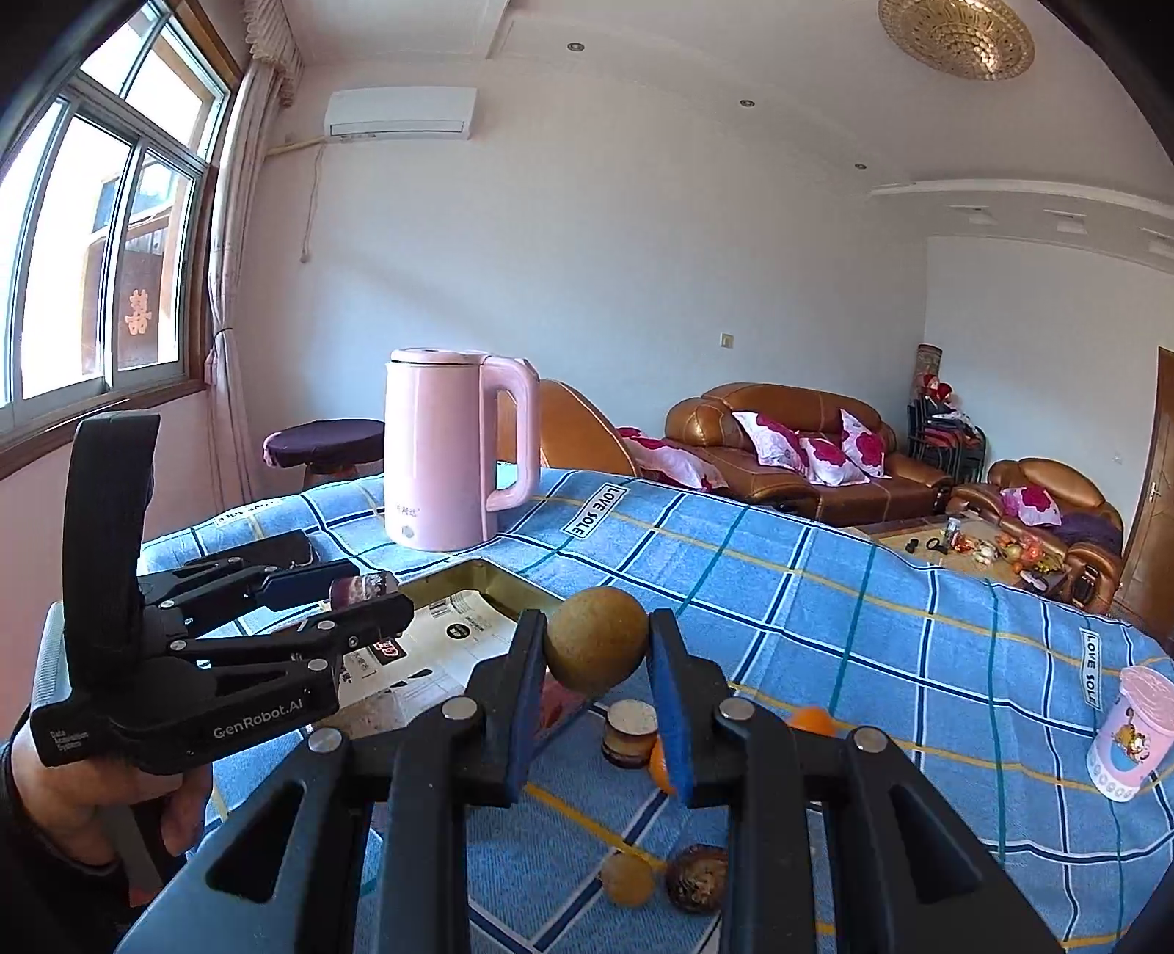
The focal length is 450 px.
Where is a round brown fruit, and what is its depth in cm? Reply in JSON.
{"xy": [596, 650], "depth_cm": 10.4}
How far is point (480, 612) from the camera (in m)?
0.369
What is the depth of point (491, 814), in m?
0.193
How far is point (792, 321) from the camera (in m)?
2.789
